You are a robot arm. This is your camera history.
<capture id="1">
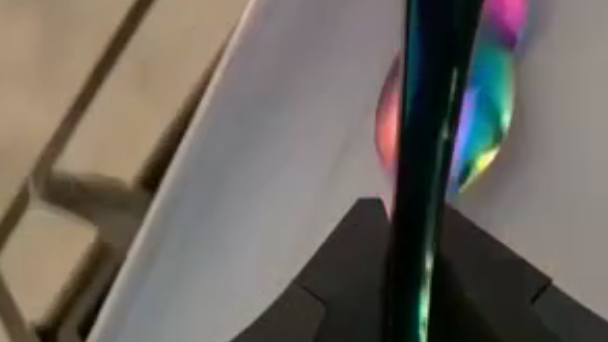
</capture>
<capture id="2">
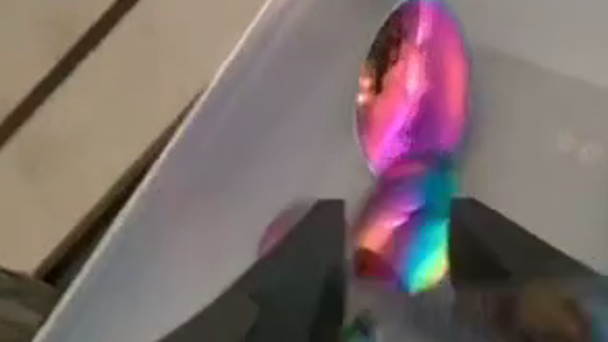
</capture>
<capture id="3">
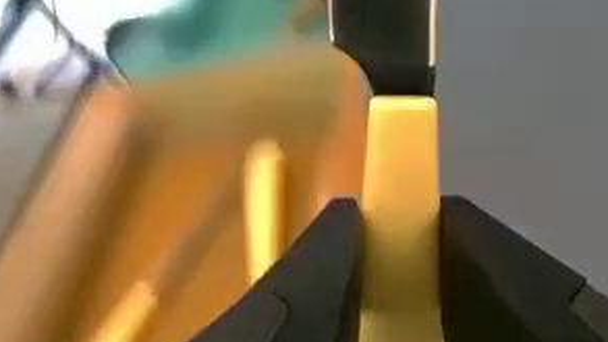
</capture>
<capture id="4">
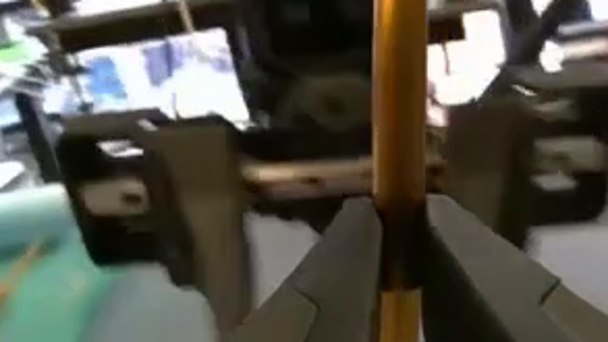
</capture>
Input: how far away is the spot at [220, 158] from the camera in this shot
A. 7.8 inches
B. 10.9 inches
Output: A.
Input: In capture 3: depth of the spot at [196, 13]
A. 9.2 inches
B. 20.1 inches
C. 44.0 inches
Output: B.
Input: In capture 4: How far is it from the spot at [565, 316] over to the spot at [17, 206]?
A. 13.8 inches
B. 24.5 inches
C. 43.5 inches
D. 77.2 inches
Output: B.
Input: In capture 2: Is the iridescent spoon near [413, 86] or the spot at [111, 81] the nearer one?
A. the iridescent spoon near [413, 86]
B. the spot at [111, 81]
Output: A.
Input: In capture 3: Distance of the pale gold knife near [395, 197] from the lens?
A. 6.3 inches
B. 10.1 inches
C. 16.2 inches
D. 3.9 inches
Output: D.
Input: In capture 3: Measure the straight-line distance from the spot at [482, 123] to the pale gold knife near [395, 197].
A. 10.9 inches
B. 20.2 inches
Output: A.
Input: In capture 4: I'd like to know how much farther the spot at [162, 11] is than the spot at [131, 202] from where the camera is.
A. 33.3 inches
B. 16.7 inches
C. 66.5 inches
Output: A.
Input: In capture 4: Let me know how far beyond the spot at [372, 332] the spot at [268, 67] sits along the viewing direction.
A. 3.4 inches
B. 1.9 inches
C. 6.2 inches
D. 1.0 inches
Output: C.
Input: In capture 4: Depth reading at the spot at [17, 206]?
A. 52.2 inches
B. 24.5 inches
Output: B.
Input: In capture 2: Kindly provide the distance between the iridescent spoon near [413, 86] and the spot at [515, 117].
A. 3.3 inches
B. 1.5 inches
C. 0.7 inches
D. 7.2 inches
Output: B.
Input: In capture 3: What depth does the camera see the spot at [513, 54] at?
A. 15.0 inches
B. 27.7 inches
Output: A.
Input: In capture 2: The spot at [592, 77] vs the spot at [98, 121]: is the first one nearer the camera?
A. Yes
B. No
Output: A.
